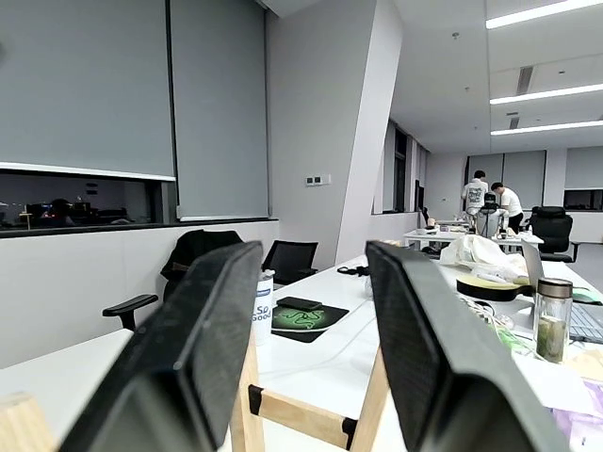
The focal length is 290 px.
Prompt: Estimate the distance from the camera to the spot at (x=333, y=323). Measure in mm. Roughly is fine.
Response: 859

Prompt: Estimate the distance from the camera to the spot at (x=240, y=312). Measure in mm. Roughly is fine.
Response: 80

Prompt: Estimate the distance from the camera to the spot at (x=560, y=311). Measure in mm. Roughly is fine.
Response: 619

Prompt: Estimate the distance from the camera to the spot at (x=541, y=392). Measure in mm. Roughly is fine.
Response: 422

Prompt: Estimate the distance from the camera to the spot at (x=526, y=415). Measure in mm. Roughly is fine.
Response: 45

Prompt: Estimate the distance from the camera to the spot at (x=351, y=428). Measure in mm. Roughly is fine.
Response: 260

